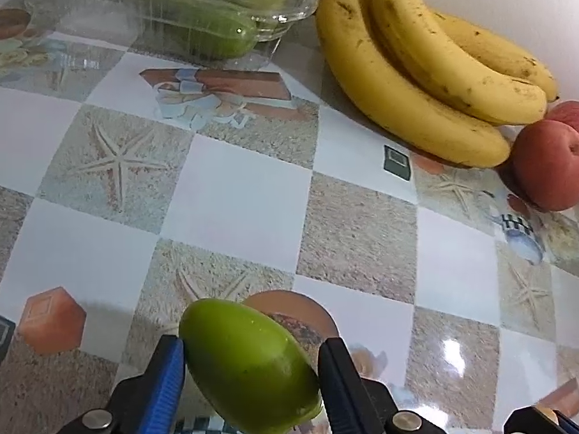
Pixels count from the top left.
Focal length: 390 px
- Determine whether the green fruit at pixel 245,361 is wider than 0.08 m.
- no
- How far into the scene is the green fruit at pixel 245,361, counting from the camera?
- Roughly 0.114 m.
